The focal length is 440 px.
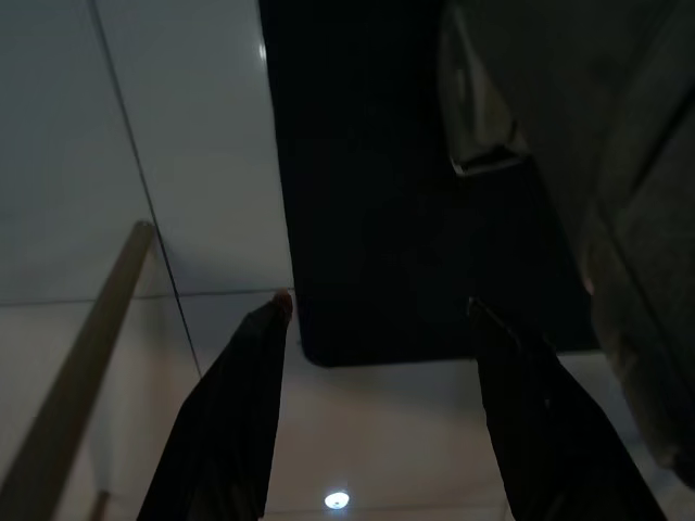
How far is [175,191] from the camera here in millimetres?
567

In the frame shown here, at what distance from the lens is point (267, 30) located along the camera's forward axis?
1.536 feet

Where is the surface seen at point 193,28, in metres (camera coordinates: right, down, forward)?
(-0.174, -0.250, 0.482)

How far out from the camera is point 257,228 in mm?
583

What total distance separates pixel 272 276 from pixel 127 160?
0.23 meters

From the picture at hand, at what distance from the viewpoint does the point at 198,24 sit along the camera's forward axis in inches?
18.89

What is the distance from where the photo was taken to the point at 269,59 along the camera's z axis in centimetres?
48.1

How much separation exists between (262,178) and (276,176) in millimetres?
19

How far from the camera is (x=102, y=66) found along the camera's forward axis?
1.650ft

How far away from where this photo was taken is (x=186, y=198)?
57.0 cm

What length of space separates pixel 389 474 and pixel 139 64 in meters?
0.77

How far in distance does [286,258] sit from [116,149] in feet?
0.82

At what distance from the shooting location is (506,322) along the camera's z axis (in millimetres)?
90

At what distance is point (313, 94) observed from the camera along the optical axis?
49.2cm

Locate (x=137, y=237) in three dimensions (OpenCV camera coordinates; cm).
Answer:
(-27.5, -2.6, 56.4)

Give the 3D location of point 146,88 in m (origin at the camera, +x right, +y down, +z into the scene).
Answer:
(-0.240, -0.196, 0.512)

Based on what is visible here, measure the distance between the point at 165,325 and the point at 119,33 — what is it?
396mm

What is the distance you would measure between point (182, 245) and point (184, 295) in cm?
8.2
